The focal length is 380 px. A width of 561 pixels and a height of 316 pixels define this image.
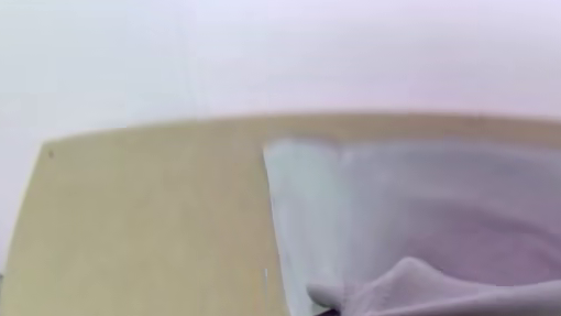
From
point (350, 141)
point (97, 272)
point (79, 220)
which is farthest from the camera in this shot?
point (350, 141)

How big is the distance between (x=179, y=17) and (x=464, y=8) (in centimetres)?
31.1

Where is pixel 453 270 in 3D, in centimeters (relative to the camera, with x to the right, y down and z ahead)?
(15.4, 9.9, 30.4)

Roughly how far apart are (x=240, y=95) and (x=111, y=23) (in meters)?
0.18

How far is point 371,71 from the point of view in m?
0.44

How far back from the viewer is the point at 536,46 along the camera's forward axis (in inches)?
16.29

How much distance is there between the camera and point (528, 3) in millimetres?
367

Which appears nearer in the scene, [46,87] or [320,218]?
[320,218]

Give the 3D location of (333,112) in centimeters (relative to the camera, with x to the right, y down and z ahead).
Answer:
(6.5, -5.7, 46.9)

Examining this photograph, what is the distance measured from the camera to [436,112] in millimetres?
478

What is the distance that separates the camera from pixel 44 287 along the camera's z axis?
0.32m

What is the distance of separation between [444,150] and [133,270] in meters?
0.36

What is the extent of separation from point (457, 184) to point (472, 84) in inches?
6.81

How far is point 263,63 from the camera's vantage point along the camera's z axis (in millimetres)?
423

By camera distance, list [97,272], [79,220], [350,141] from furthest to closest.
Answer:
[350,141], [79,220], [97,272]

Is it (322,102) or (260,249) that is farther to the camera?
(322,102)

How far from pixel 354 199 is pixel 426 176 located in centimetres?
8.4

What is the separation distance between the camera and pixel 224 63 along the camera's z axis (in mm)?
418

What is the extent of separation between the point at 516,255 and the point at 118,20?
473 mm

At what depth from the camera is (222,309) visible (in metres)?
0.31

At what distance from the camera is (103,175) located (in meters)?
0.41

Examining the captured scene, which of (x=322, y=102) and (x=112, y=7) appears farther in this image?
(x=322, y=102)

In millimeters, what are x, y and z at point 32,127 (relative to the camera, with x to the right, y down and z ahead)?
(-337, -55, 433)
